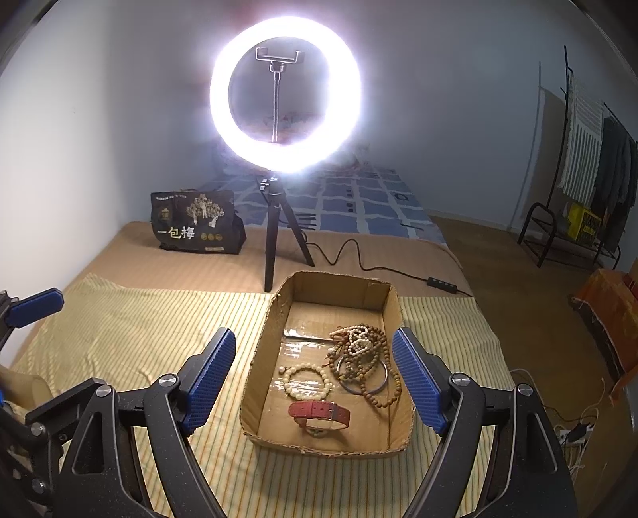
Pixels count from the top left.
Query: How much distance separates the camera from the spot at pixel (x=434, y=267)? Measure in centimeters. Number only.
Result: 53.0
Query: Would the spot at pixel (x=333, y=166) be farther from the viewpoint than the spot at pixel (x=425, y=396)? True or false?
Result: true
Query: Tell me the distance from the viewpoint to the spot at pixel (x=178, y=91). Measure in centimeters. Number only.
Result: 69.1
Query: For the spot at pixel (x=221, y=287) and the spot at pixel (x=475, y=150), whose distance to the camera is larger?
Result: spot at pixel (x=475, y=150)
